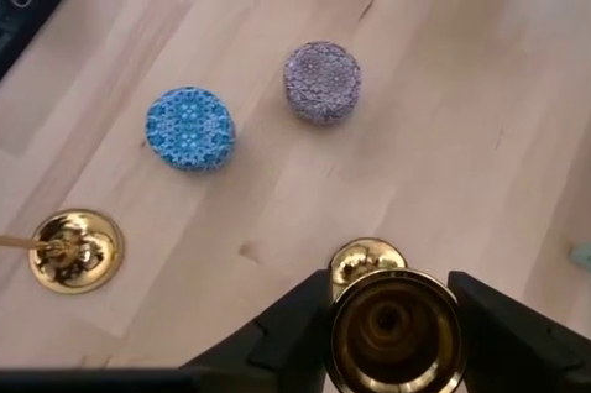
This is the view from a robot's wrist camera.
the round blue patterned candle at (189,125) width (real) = 0.06 m
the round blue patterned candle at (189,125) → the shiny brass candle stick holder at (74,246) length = 0.13 m
